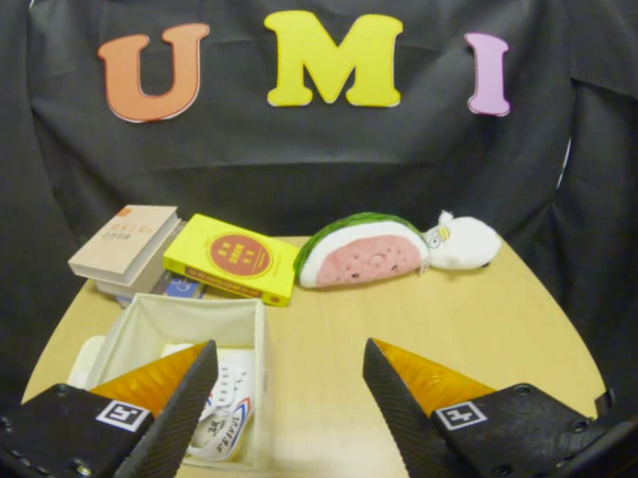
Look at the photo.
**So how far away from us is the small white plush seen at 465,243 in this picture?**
Approx. 60.4 centimeters

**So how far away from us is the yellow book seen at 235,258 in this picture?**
Approx. 57.1 centimeters

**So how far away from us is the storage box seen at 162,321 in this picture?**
Approx. 39.1 centimeters

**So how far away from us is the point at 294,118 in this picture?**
Approx. 69.4 centimeters

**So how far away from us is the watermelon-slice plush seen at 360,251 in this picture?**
Approx. 58.5 centimeters

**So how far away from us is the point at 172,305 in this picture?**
Approx. 36.9 centimeters

